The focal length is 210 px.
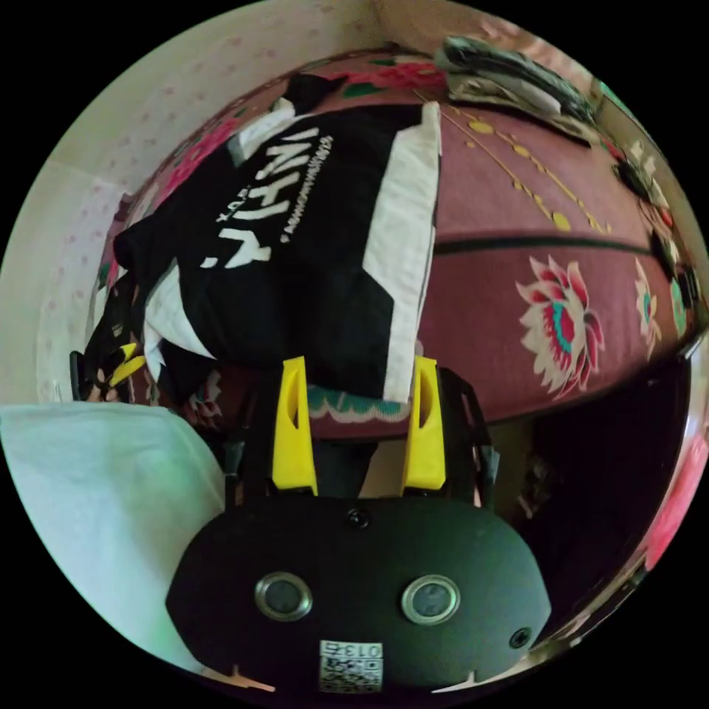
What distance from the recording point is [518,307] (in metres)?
0.222

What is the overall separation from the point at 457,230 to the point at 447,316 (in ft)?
0.426

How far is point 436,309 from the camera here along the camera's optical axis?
0.253 m

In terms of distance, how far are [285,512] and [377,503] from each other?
2.5 centimetres

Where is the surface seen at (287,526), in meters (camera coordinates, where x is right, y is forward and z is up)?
(-0.018, 0.043, -0.044)

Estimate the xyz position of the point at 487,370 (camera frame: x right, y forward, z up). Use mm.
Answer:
(172, 240, -12)

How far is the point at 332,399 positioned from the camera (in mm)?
291

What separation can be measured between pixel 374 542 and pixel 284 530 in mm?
23

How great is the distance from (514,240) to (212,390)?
0.578m

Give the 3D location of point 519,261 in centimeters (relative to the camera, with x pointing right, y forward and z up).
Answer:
(22.9, 21.6, 13.9)

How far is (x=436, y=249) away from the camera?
0.247 metres

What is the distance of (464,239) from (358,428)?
1.006 ft

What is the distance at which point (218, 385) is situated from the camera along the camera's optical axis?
0.347 metres

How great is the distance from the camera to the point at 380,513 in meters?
0.046

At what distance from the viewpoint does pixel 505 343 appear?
0.231 metres

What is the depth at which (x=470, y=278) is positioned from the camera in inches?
9.38

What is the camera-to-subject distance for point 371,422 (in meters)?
0.280
